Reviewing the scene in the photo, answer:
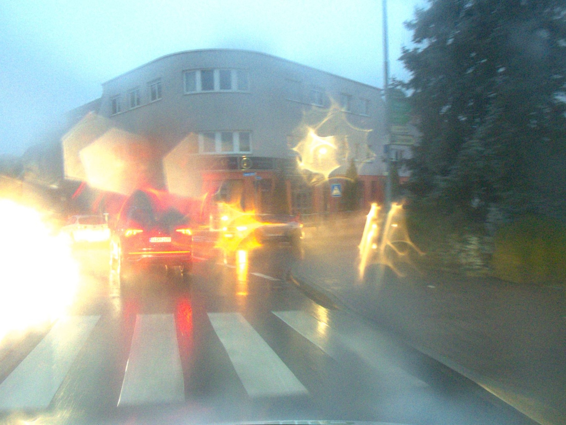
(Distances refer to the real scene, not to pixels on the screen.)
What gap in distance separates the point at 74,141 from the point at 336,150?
22.0 metres

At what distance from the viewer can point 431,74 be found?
14178 mm

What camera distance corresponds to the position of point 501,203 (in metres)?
13.9

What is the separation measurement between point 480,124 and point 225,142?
20.9m

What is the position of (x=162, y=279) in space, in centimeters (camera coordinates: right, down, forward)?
(-279, 147, 1319)

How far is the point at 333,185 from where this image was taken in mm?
35954

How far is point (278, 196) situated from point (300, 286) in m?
22.9

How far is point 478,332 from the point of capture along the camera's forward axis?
7024 millimetres

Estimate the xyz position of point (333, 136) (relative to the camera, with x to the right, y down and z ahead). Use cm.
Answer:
(363, -523, 4150)

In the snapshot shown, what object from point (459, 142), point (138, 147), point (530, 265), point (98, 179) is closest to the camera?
point (530, 265)

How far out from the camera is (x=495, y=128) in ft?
43.1

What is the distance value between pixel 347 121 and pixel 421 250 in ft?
91.6

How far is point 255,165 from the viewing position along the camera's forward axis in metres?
31.8

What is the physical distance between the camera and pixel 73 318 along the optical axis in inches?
318

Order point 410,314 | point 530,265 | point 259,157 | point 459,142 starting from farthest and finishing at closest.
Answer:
1. point 259,157
2. point 459,142
3. point 530,265
4. point 410,314

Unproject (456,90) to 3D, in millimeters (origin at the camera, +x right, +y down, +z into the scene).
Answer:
(4516, -3035, 14880)

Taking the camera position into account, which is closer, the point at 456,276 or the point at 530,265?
the point at 530,265

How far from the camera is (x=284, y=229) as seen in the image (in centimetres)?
2669

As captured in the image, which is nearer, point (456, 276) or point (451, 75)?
point (456, 276)

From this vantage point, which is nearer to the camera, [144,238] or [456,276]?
[456,276]

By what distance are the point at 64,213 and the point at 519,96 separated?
3999 centimetres

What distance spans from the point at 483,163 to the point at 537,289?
11.0 ft

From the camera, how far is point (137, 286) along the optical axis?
12974mm
